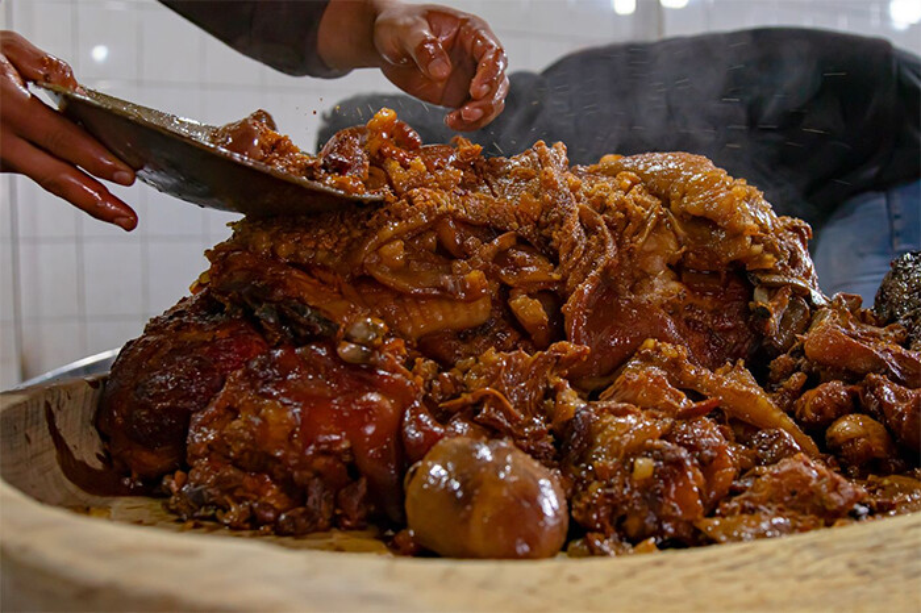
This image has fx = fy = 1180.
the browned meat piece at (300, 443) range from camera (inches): 20.0
